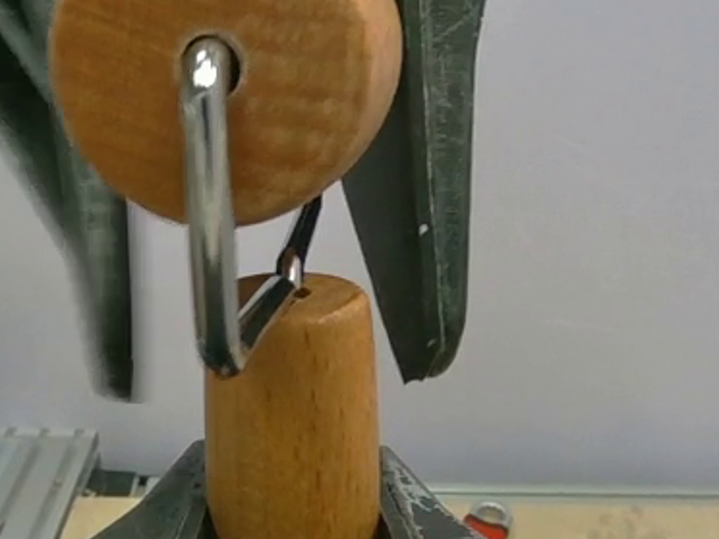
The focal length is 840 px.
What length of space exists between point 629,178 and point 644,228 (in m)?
0.043

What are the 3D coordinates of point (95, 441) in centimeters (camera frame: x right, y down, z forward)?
(-22.6, 14.7, 69.9)

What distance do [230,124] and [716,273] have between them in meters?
0.651

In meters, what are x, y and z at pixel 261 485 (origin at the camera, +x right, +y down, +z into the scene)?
(-0.012, 0.026, 0.098)

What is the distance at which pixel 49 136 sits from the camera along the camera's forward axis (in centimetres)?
13.9

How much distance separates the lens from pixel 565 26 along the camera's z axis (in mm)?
580

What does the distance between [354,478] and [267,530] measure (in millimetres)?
12

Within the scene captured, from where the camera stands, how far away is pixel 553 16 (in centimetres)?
57.7

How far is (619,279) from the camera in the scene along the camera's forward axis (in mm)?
659

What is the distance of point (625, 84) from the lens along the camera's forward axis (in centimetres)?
59.8

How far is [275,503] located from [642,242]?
59.4 centimetres

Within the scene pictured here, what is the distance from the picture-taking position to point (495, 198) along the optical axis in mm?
627

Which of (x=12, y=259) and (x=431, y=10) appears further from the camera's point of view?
(x=12, y=259)

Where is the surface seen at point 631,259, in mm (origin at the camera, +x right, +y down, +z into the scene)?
(205, -6, 652)

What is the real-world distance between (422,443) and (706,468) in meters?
0.250

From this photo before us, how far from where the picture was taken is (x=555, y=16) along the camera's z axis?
577mm

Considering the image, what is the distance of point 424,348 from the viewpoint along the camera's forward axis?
0.389ft

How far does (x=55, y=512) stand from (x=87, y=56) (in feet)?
1.997

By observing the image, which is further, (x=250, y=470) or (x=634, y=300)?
(x=634, y=300)

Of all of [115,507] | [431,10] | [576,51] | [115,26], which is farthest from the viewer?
[115,507]

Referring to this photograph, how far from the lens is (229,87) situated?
7.3cm

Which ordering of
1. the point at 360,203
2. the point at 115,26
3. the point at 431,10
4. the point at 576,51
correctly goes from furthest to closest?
the point at 576,51, the point at 360,203, the point at 431,10, the point at 115,26

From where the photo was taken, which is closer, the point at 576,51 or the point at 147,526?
the point at 147,526
